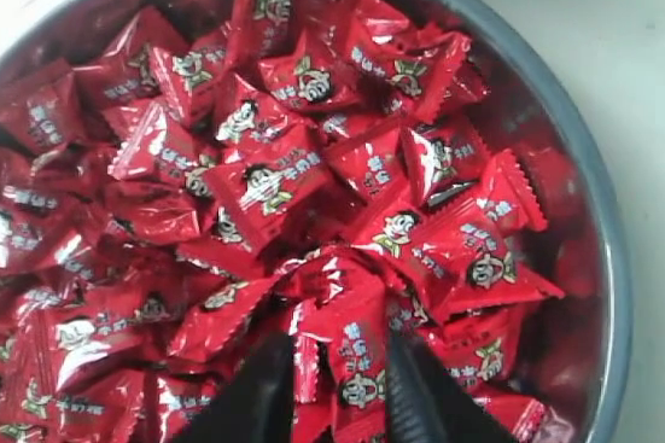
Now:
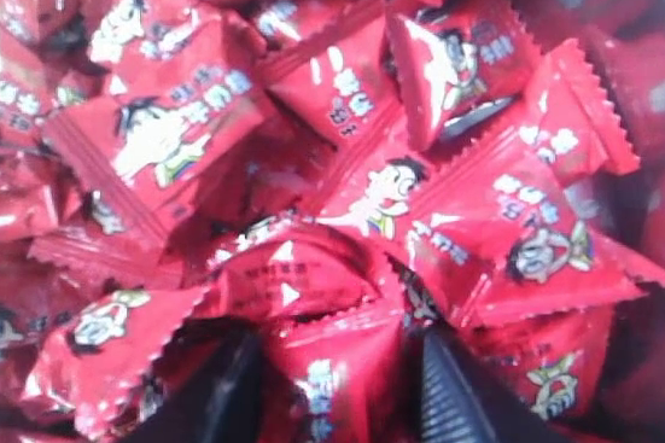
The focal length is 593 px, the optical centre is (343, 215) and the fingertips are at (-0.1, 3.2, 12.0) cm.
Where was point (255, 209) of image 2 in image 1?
[310, 238]
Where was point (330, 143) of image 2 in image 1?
[361, 199]
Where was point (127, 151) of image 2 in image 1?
[246, 193]
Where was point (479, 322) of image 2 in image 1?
[450, 312]
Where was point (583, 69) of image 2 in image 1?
[515, 167]
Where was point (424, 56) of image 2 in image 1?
[421, 151]
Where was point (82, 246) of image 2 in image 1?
[208, 251]
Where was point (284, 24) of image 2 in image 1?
[338, 127]
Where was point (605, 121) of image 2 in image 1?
[527, 198]
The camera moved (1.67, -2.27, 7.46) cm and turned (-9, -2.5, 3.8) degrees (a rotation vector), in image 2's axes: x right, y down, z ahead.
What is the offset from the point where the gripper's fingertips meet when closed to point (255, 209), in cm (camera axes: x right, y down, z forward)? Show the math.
Same point in image 1: (310, 238)
Lens distortion: small
Corrected for the turn = (310, 238) rotated by (9, 2.5, -3.8) degrees = (334, 146)
Disparity in x = 334 - 255 = 79 px
Pixels from centre = 334 - 343 = -9 px
Depth = (focal length * move right - pixels from centre * move ahead) / disparity = (593 * 1.67 - (-9) * 7.46) / 79 = (990.31 - (-67.14)) / 79 = 1057.45 / 79 = 13.4 cm
Right of the camera = (x - centre x) * depth / focal length = (255 - 343) * 13.4 / 593 = -2.0 cm
Down from the camera = (y - centre y) * depth / focal length = (209 - 215) * 13.4 / 593 = -0.1 cm
Offset = (right, down, depth) - fingertips = (-2.0, -0.1, 13.4) - (-0.1, 3.2, 12.0) = (-1.9, -3.3, 1.4) cm
Is that point where the fingertips would close? no
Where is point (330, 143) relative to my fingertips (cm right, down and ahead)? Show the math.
Same point in image 1: (361, 199)
Lens distortion: small
Corrected for the turn = (361, 199) rotated by (9, 2.5, -3.8) degrees = (383, 102)
Disparity in x = 383 - 330 = 53 px
Pixels from centre = 383 - 343 = 40 px
Depth = (focal length * move right - pixels from centre * move ahead) / disparity = (593 * 1.67 - 40 * 7.46) / 53 = (990.31 - 298.4) / 53 = 691.91 / 53 = 13.1 cm
Right of the camera = (x - centre x) * depth / focal length = (330 - 343) * 13.1 / 593 = -0.3 cm
Down from the camera = (y - centre y) * depth / focal length = (143 - 215) * 13.1 / 593 = -1.6 cm
Offset = (right, down, depth) - fingertips = (-0.3, -1.6, 13.1) - (-0.1, 3.2, 12.0) = (-0.2, -4.8, 1.1) cm
Is that point where the fingertips would close? no
